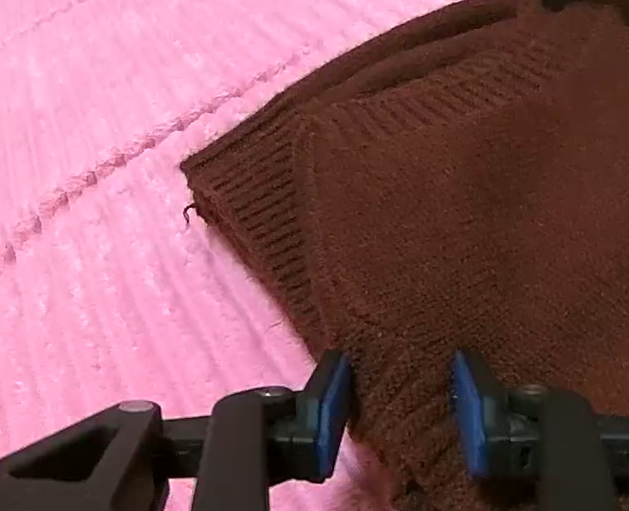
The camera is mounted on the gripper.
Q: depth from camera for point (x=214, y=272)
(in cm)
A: 24.5 centimeters
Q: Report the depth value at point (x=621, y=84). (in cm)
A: 21.6 centimeters
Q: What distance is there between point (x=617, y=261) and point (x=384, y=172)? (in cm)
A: 8.1 centimeters
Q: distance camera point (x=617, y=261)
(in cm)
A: 17.3 centimeters
